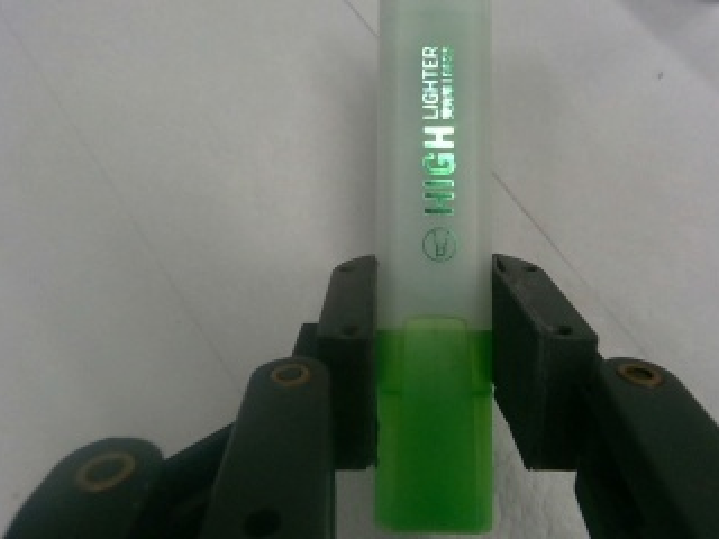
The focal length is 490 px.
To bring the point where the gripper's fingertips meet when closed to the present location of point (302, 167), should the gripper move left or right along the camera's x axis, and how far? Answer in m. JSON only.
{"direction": "left", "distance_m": 0.032}

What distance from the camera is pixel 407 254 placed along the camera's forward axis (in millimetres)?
82

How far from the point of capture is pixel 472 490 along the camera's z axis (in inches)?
3.10

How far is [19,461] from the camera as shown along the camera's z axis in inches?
5.17

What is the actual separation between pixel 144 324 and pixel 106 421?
2.6cm

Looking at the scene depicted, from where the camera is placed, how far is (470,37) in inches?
3.35

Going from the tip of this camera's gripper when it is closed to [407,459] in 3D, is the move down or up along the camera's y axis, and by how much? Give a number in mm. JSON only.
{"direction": "down", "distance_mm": 24}

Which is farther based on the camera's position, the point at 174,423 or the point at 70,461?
the point at 174,423

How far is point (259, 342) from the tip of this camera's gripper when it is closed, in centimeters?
4.9

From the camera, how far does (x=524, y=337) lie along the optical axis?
74mm

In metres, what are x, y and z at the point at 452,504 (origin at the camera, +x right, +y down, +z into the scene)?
(0.015, 0.038, 0.079)

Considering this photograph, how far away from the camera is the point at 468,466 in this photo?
79mm

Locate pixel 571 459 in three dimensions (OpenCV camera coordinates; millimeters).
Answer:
(32, 29, 72)

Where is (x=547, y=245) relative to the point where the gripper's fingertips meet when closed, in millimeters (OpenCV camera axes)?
(35, -13, 19)

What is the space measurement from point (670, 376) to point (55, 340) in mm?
145

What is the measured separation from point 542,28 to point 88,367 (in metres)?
0.163

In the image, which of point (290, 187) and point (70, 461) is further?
point (290, 187)

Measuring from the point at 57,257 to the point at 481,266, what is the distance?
0.121m

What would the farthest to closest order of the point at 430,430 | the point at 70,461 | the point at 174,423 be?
the point at 174,423, the point at 430,430, the point at 70,461

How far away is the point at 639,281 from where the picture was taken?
12.7 cm

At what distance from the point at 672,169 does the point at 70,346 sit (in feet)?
0.570

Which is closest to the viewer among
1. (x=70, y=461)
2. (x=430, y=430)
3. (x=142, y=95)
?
(x=70, y=461)

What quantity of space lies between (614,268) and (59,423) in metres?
0.153

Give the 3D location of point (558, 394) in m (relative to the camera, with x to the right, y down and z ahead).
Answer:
(0.029, 0.018, 0.070)

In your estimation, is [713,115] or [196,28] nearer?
[713,115]

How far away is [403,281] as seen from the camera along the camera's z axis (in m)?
0.082

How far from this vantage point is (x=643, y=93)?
13.7cm
